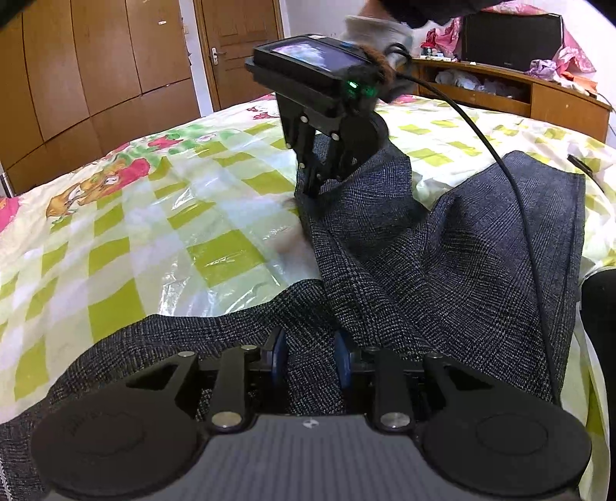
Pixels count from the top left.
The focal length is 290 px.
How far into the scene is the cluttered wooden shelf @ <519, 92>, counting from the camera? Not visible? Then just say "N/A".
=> Approximately 83.3 centimetres
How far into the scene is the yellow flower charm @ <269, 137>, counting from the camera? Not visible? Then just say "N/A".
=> N/A
